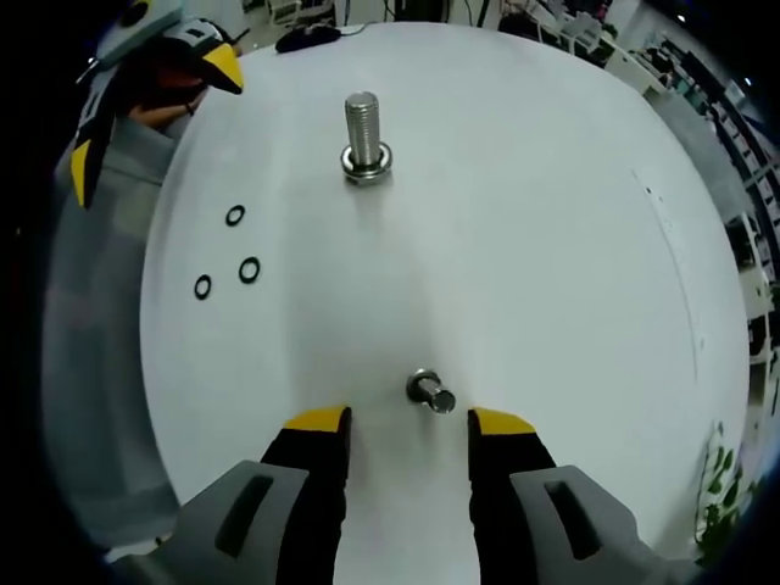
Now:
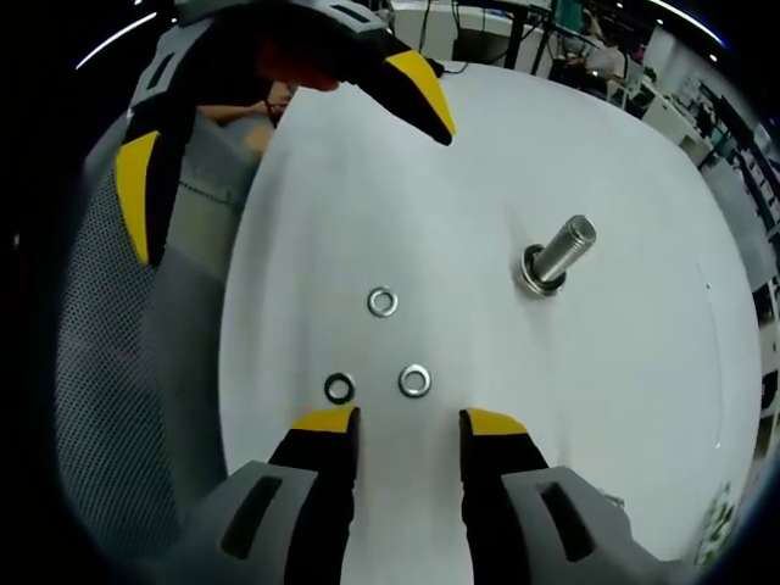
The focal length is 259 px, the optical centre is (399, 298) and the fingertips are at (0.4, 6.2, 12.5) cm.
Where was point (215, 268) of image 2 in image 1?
[139, 232]
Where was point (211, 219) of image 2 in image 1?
[140, 195]
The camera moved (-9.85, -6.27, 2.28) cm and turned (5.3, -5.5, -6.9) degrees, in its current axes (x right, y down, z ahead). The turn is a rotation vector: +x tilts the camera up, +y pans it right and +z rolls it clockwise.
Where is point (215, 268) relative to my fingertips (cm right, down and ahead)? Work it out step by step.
Same point in image 1: (139, 232)
Lens distortion: too large to triangulate
Estimated depth ≈ 18.1 cm
Right of the camera ≈ -15.9 cm
Down from the camera ≈ -2.5 cm
From the fingertips = (right, down, depth) − fingertips = (-15.9, -2.5, 18.1) − (0.4, 6.2, 12.5) = (-16.3, -8.7, 5.6) cm
Between the fingers? no
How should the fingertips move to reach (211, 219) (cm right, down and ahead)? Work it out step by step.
Same point in image 1: (140, 195)
Lens distortion: too large to triangulate
Estimated depth ≈ 18.1 cm
Right of the camera ≈ -17.0 cm
Down from the camera ≈ -7.1 cm
From the fingertips = (right, down, depth) − fingertips = (-17.0, -7.1, 18.1) − (0.4, 6.2, 12.5) = (-17.4, -13.3, 5.6) cm
Between the fingers? no
